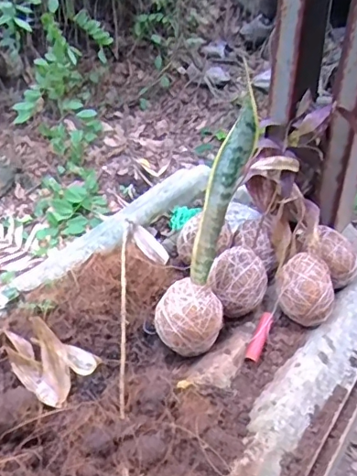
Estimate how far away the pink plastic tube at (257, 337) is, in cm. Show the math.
Endpoints: (269, 312), (250, 361)
True span: about 5.3 cm
Span in the image = sqrt((269 - 250)^2 + (361 - 312)^2) = 53 px
Focal length: about 520 px
Depth = focal length * true span / span in the image = 520 * 5.3 / 53 = 52.0 cm
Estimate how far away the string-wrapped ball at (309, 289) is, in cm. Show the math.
Endpoints: (305, 252), (305, 327)
True span: about 7.9 cm
Span in the image = 327 - 252 = 75 px
Depth = focal length * true span / span in the image = 520 * 7.9 / 75 = 54.8 cm
